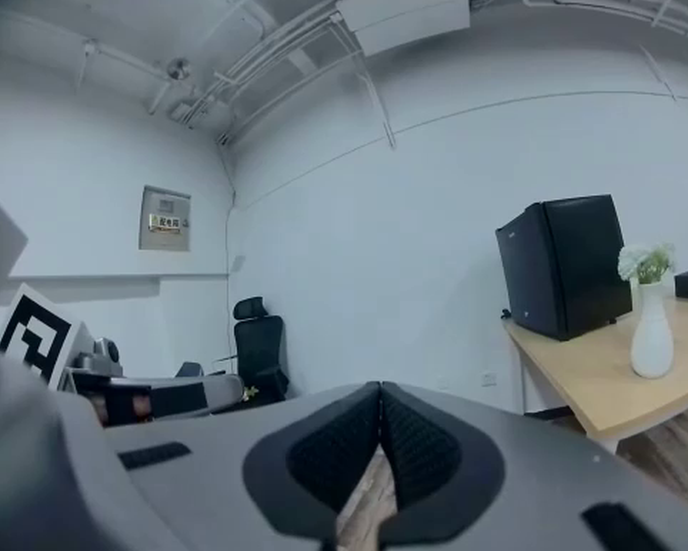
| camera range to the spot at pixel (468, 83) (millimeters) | 1108 |
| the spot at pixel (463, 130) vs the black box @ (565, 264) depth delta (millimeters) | 664 |
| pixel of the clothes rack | not in view |
